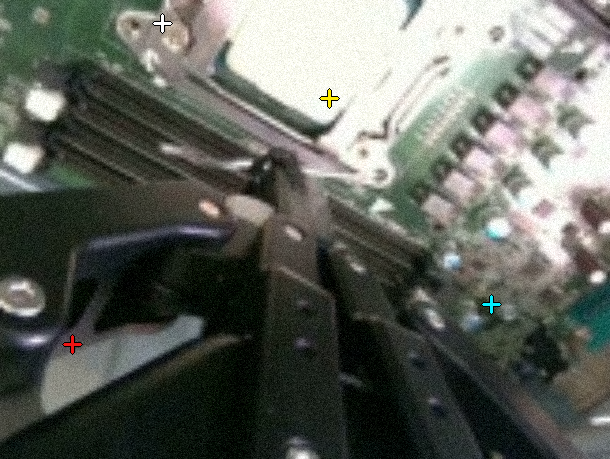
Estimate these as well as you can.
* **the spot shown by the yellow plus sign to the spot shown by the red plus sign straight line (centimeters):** 11.3
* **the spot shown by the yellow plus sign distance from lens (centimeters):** 17.6
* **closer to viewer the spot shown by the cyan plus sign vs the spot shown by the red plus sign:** spot shown by the red plus sign
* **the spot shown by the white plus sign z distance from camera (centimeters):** 16.3
